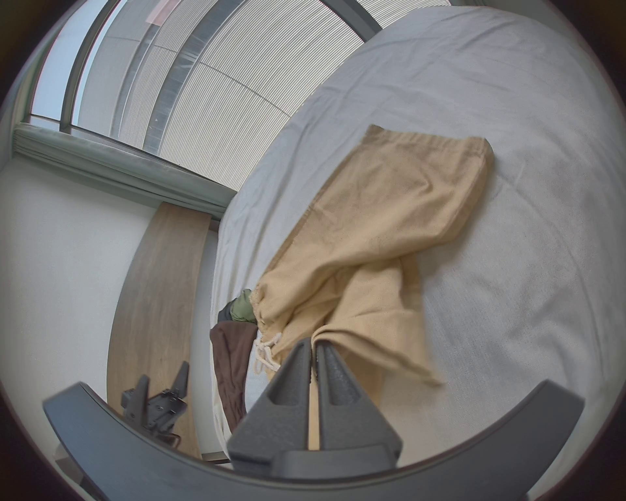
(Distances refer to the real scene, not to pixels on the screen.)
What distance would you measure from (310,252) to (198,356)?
80.1 centimetres

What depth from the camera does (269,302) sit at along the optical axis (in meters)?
0.277

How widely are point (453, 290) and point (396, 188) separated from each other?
15.1 cm

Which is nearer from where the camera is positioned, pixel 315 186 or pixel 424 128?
pixel 424 128

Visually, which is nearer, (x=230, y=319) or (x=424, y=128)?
(x=424, y=128)

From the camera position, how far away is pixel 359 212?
258 millimetres

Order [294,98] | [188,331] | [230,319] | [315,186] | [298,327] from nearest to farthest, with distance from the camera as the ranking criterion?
[298,327] → [315,186] → [230,319] → [188,331] → [294,98]

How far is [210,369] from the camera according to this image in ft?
2.023

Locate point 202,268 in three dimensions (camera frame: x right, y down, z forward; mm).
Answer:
(-667, 108, 908)

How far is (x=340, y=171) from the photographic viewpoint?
315mm

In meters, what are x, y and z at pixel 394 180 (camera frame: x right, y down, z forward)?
(0.120, -0.102, 0.220)

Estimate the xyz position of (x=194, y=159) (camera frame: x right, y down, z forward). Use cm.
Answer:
(-79.1, -60.8, 89.8)

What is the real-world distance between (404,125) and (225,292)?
772mm

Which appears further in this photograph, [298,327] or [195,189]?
[195,189]

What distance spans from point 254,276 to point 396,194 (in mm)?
428

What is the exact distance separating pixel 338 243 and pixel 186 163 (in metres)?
1.236

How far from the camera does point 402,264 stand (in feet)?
0.605

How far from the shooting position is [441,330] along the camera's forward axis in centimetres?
14.1

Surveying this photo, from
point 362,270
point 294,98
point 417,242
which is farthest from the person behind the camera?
point 294,98

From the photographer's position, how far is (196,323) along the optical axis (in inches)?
28.22

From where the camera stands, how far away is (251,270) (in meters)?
0.507

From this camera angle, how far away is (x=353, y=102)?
1.196 feet

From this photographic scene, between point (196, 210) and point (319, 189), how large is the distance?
1168 mm
